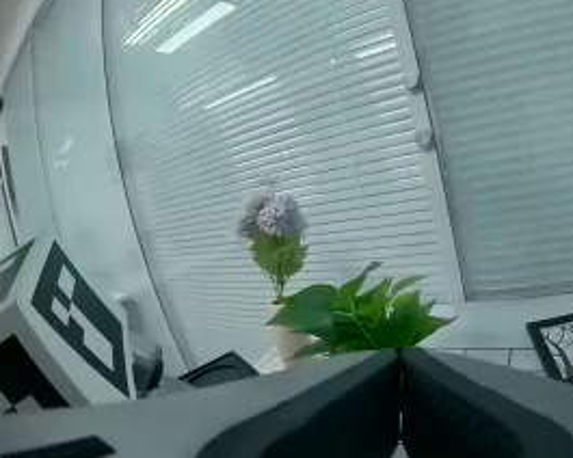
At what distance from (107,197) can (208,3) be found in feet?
3.02

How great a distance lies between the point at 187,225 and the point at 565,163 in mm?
1011

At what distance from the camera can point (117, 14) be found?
1.08 metres

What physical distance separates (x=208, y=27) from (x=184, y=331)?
1.03 meters

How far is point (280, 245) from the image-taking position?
0.53m

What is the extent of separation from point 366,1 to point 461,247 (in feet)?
1.70

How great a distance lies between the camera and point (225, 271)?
100.2cm

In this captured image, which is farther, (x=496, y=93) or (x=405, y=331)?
(x=496, y=93)

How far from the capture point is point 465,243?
0.54 meters

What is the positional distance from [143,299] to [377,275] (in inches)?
42.95

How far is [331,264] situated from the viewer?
2.461 feet

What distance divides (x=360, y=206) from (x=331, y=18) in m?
0.40

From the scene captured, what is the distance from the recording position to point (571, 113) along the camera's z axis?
36.6cm

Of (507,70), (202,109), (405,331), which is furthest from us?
(202,109)

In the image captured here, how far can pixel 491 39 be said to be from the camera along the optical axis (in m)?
0.41

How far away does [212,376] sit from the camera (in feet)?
1.55

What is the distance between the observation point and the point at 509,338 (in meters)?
0.41

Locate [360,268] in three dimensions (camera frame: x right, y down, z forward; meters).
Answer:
(0.156, 0.090, 0.705)

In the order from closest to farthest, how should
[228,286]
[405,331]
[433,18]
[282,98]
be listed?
1. [405,331]
2. [433,18]
3. [282,98]
4. [228,286]

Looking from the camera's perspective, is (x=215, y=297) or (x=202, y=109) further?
(x=215, y=297)

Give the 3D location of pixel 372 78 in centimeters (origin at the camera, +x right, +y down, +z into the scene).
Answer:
(15.3, -28.8, 56.9)

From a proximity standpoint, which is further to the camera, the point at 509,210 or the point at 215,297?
the point at 215,297

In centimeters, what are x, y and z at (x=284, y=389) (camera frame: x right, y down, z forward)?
(-0.2, 4.1, 8.3)
